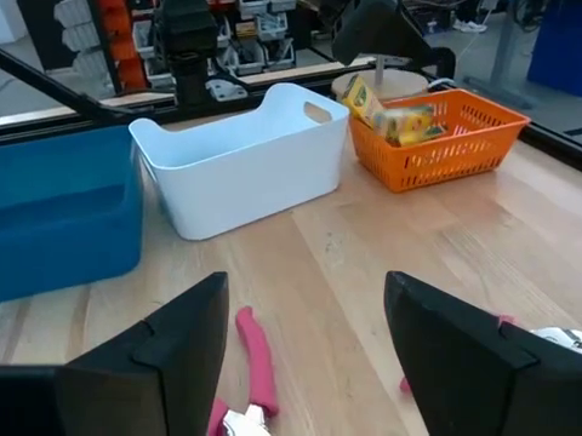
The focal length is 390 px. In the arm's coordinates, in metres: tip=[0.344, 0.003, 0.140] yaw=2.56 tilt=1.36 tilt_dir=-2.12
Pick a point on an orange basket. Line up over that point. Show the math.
Orange basket: at (467, 151)
Going straight down, the gripper lands: below the image
Error right in the image ≈ 0.172 m
Error up in the image ≈ 0.278 m
Image right, in the arm's axes = (cos(yaw), sin(yaw)) = (cos(2.56), sin(2.56)) = (-0.836, 0.549)
Image up, in the arm's axes = (-sin(yaw), cos(yaw)) = (-0.549, -0.836)
Move = error right * image right + error up * image up = 0.172 * (-0.836, 0.549) + 0.278 * (-0.549, -0.836) = (-0.296, -0.138) m
Goal = tip + move = (0.344, 0.003) + (-0.296, -0.138) = (0.048, -0.135) m
Distance to move = sqrt((-0.296)^2 + (-0.138)^2) = 0.327 m
Lined up before moving (within 0.02 m)? 0.327 >= 0.02, so no
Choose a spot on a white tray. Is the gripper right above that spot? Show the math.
White tray: at (249, 164)
Going straight down, the gripper lands: below the image
Error right in the image ≈ -0.038 m
Error up in the image ≈ 0.227 m
Image right, in the arm's axes = (cos(yaw), sin(yaw)) = (cos(2.56), sin(2.56)) = (-0.836, 0.549)
Image up, in the arm's axes = (-sin(yaw), cos(yaw)) = (-0.549, -0.836)
Move = error right * image right + error up * image up = -0.038 * (-0.836, 0.549) + 0.227 * (-0.549, -0.836) = (-0.093, -0.211) m
Goal = tip + move = (0.344, 0.003) + (-0.093, -0.211) = (0.251, -0.208) m
Distance to move = sqrt((-0.093)^2 + (-0.211)^2) = 0.231 m
Lined up (within 0.02 m)? 0.231 >= 0.02, so no
